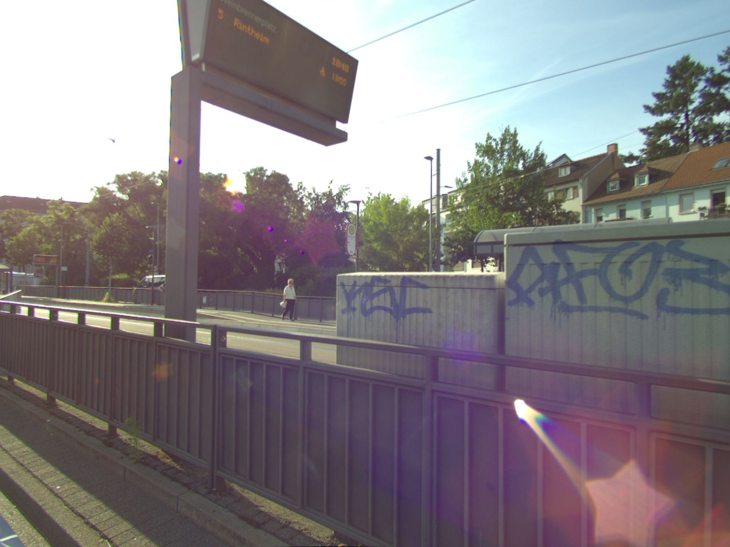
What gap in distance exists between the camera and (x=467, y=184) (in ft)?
151

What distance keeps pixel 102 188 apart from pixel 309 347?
4430 centimetres

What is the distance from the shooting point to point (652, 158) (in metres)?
53.8

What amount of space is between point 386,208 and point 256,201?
11000 millimetres

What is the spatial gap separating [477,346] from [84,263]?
61.0 m

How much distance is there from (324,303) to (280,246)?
23.7 m

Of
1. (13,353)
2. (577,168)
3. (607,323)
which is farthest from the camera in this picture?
(577,168)

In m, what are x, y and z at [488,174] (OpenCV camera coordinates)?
(11.93, -9.37, 45.27)

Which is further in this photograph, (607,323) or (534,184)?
(534,184)

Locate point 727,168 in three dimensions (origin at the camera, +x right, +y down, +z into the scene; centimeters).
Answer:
(2918, -824, 3907)

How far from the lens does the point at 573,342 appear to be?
46.3ft

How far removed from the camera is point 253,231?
37.2 meters

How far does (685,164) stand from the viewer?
43.1 metres

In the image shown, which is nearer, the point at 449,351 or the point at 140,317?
the point at 449,351

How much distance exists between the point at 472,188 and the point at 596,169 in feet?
52.3

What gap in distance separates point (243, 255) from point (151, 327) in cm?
2385

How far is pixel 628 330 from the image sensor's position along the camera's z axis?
57.3 ft

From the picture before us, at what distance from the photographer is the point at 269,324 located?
51.3 ft

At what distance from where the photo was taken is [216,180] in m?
38.0

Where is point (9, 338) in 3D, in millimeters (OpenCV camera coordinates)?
(-4243, 759, 5149)

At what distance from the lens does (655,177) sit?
4459 cm

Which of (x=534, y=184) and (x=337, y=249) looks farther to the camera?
(x=534, y=184)

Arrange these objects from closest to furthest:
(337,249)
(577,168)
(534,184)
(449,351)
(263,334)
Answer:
1. (449,351)
2. (263,334)
3. (337,249)
4. (534,184)
5. (577,168)
